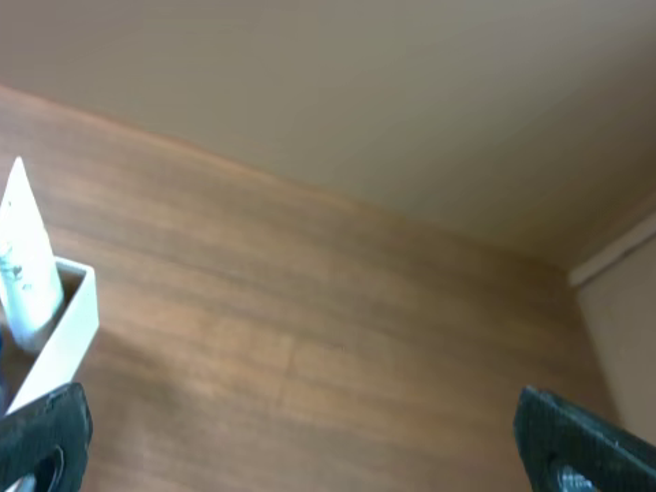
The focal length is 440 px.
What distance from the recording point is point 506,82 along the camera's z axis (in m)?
0.589

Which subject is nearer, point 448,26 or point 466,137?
point 448,26

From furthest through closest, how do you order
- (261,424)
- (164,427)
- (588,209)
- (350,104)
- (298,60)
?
1. (588,209)
2. (350,104)
3. (298,60)
4. (261,424)
5. (164,427)

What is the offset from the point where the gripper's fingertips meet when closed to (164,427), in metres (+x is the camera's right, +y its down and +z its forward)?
(-0.156, 0.142, 0.330)

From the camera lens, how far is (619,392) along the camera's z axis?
2.151 ft

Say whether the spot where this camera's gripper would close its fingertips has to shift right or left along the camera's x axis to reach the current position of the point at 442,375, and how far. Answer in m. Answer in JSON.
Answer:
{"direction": "right", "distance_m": 0.150}

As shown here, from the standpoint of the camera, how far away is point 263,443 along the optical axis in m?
0.447

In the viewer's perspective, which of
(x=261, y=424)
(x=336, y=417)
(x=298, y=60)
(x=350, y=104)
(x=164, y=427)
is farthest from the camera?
(x=350, y=104)

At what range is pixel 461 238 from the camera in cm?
78.2

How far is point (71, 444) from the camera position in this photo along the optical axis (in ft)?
0.279

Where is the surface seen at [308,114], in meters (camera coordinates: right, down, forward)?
(-0.029, -0.192, 0.645)

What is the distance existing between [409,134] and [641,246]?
406 millimetres

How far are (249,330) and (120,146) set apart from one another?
0.352 m

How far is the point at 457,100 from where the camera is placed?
611 millimetres

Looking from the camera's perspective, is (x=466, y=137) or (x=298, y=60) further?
(x=466, y=137)

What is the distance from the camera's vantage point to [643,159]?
65.1 cm

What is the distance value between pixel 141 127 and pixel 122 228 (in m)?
0.212

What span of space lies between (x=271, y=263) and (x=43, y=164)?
33.4 centimetres

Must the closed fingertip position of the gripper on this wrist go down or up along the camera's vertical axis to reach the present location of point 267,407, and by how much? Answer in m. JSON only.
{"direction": "down", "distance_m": 0.138}

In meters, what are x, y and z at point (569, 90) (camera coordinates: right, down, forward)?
(0.318, -0.205, 0.589)

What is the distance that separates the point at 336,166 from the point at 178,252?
28.5 centimetres

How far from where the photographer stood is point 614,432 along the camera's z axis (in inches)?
2.82

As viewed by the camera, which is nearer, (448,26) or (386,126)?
(448,26)

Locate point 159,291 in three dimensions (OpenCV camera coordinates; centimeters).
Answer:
(-20.0, 5.4, 51.7)

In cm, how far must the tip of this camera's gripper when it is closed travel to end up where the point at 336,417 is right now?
42.6

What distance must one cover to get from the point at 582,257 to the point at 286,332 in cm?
57.3

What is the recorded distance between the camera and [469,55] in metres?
0.567
